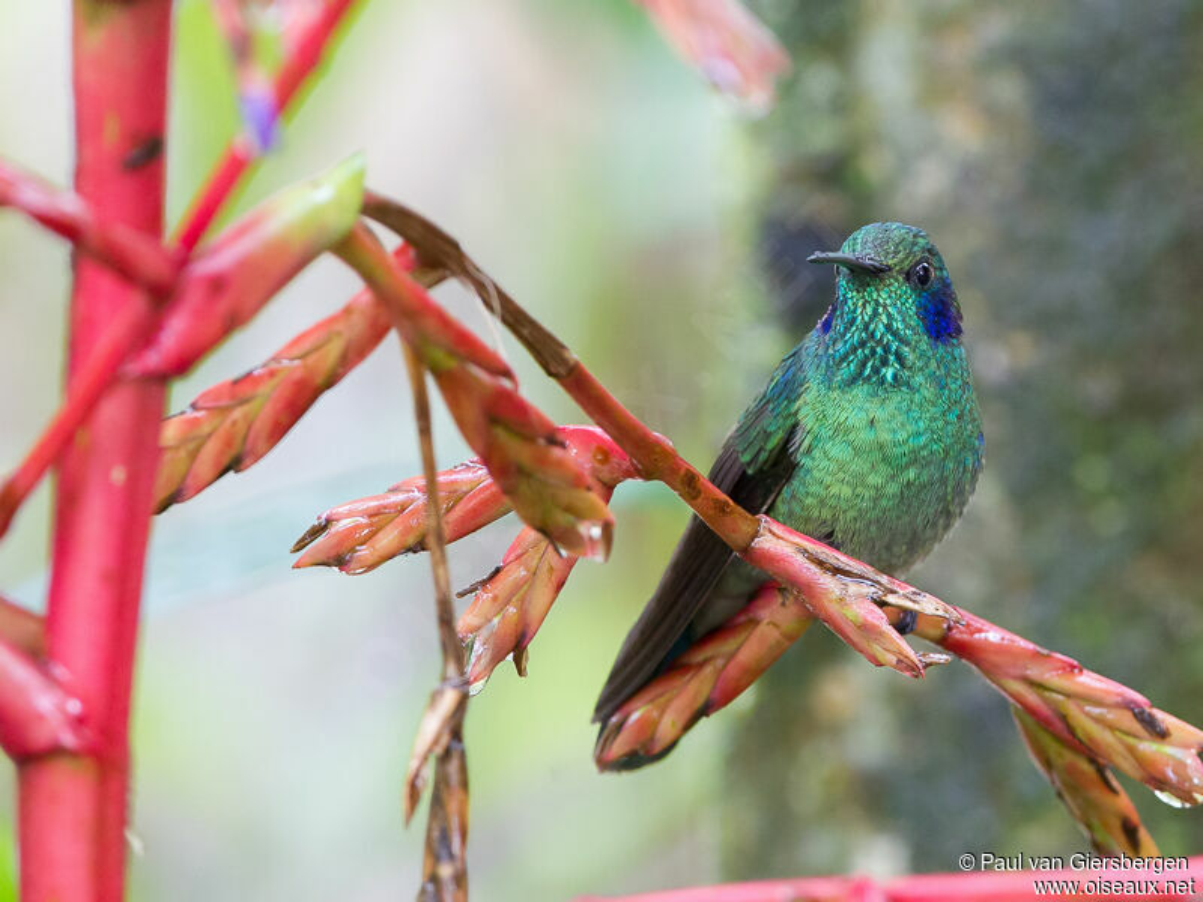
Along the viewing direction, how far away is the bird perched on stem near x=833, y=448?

The camera is 26.0 centimetres from the bird perched on stem near x=833, y=448.

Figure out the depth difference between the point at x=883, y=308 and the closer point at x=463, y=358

Something like 8.3 centimetres.

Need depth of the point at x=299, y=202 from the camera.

Somewhere near 14.2 centimetres.

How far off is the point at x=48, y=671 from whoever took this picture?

14.0 centimetres from the camera.

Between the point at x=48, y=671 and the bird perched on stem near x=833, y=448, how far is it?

The distance is about 14.1 centimetres.

